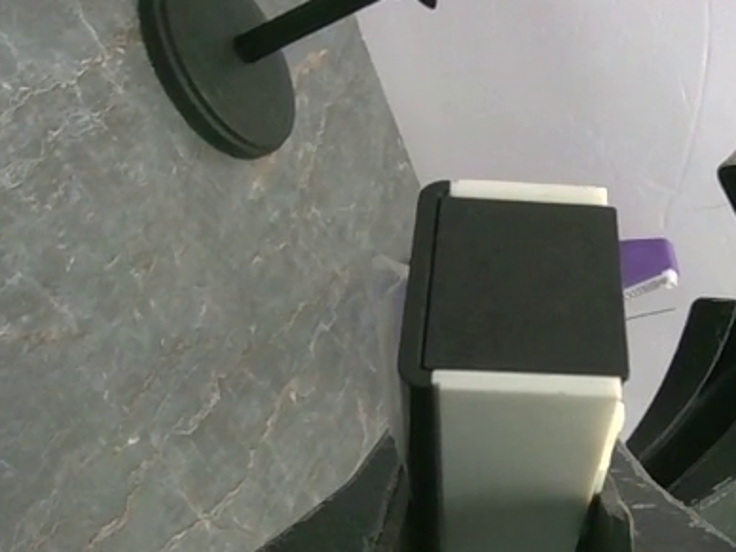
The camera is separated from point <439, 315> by 9 cm.
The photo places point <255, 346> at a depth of 45 cm.
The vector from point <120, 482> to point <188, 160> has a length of 18 cm.
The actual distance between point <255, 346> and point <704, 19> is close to 48 cm.
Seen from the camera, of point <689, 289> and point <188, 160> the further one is point <689, 289>.
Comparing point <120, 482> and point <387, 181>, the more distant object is point <387, 181>.
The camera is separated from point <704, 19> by 66 cm.
